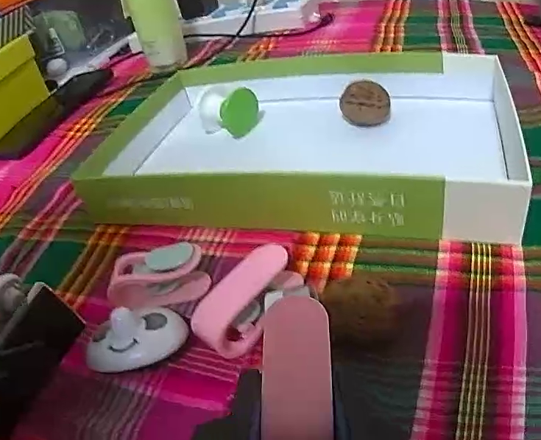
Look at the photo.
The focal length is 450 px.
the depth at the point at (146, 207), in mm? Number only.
243

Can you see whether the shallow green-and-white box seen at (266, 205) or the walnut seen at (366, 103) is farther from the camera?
walnut

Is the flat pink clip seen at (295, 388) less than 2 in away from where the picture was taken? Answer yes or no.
No

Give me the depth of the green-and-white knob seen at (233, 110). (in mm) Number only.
296

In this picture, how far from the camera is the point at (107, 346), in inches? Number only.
6.5

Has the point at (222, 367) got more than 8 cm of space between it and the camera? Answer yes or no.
Yes

